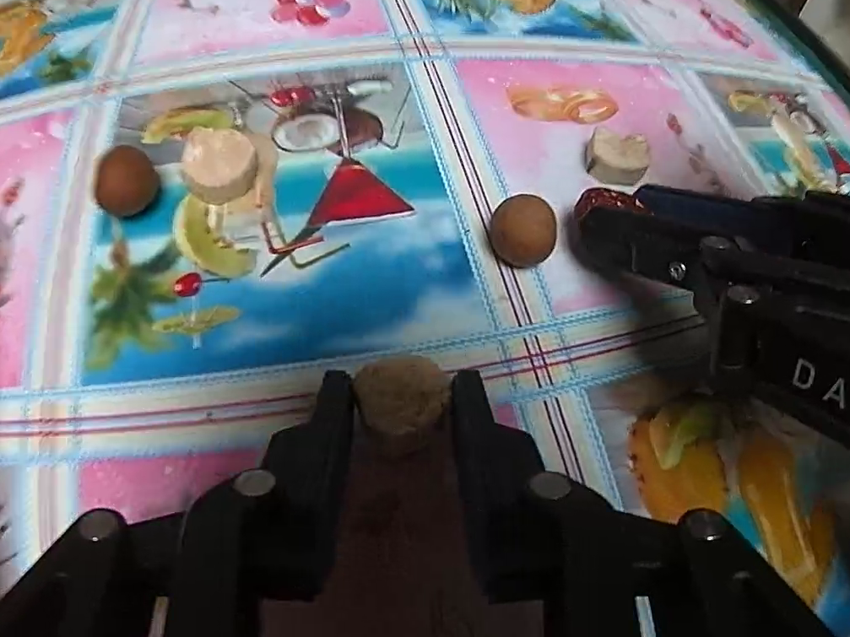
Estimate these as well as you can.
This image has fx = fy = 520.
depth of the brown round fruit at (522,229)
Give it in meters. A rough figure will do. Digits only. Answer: 0.15
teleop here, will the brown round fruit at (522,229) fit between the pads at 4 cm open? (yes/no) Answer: Yes
